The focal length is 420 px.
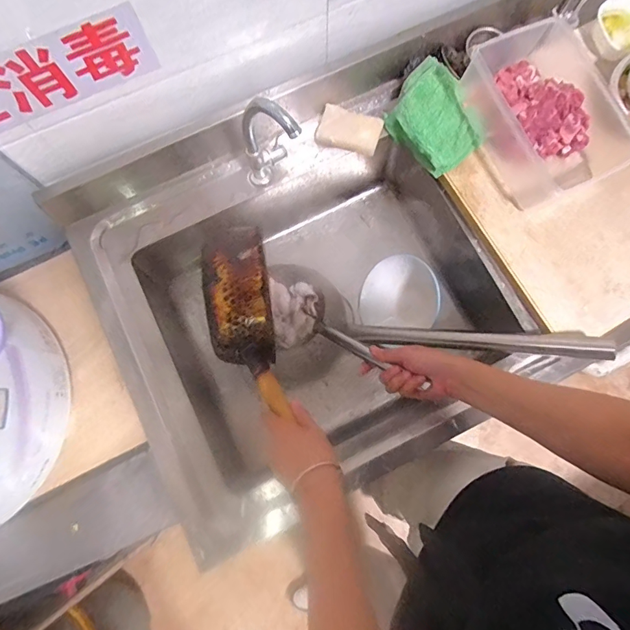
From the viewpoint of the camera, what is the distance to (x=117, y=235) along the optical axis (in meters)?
0.67

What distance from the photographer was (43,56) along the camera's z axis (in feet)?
1.66

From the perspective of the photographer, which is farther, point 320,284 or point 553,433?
point 320,284

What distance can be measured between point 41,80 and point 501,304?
2.357 feet

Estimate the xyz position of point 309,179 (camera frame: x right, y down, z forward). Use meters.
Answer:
(-0.010, -0.234, 0.730)

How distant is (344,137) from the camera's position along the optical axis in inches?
27.84

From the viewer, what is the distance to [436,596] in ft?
1.22

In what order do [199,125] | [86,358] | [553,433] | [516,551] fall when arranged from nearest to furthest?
1. [516,551]
2. [553,433]
3. [86,358]
4. [199,125]

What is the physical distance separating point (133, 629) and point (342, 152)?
4.283 ft

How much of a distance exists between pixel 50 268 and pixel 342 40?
1.992 ft

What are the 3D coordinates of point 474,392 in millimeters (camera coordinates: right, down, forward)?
(194, 95, 514)

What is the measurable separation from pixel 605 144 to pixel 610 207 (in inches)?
6.48

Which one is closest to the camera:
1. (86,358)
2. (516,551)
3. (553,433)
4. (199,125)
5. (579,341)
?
(516,551)

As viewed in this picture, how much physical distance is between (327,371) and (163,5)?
61.3 cm

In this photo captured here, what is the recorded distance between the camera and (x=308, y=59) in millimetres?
708

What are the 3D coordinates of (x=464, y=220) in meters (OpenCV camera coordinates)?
(0.239, -0.151, 0.675)

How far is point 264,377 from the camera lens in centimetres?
52.2

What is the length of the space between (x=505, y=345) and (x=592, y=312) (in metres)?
0.14

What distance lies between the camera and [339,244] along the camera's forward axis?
883 millimetres

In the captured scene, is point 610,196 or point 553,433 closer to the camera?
point 553,433

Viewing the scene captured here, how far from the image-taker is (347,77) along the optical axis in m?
0.72

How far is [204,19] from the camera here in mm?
592
